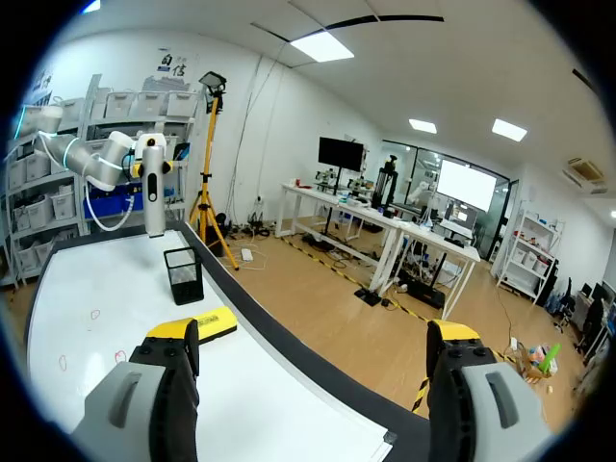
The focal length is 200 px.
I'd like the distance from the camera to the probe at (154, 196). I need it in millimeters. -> 310
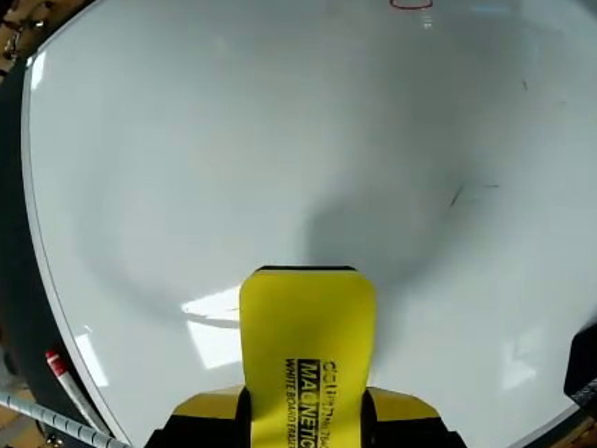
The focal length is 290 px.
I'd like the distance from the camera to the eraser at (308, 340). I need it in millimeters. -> 91
